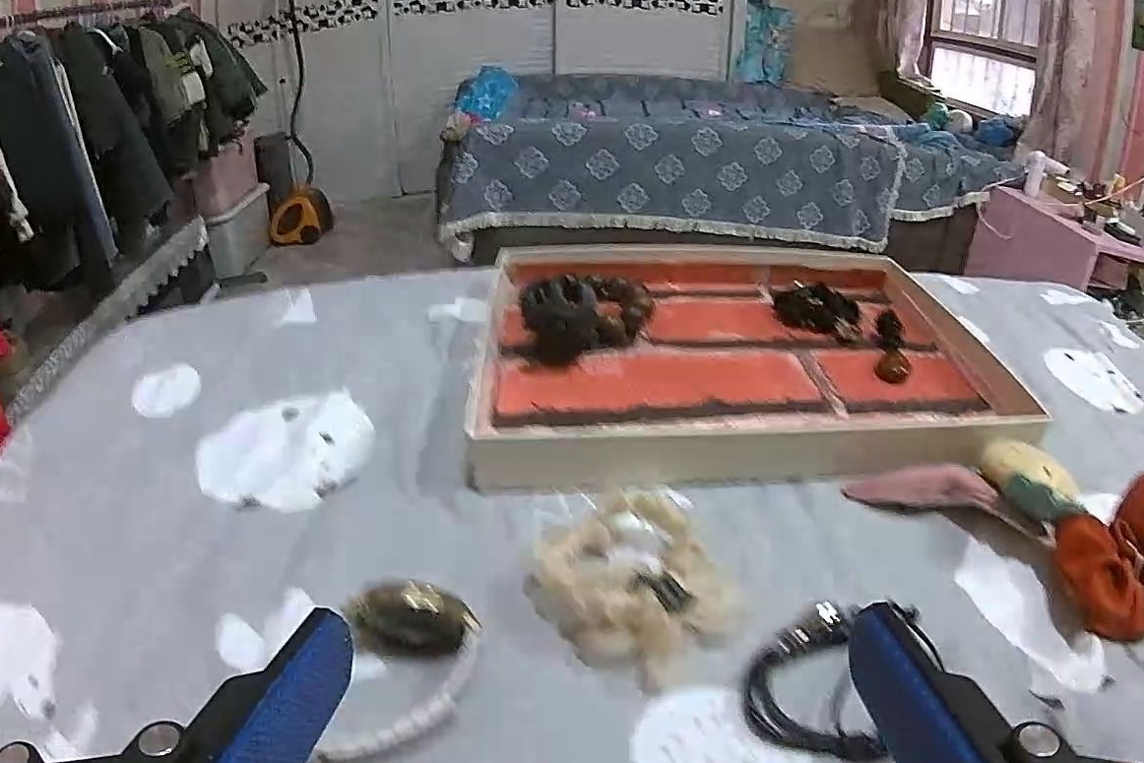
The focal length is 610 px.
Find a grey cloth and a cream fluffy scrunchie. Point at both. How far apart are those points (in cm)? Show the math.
Grey cloth: at (106, 591), depth ≈ 22.2 cm
Cream fluffy scrunchie: at (588, 573), depth ≈ 22.9 cm
Gap in the image plane ≈ 23.9 cm
Depth gap = 22.9 − 22.2 = 0.7 cm
Total distance = √(gap in the image plane² + depth gap²) = √(23.9² + 0.7²) = 23.9 cm
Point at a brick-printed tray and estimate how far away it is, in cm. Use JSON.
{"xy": [720, 396], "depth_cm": 35.7}
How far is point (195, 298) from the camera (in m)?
2.027
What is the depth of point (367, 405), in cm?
34.5
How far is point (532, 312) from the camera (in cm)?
36.2
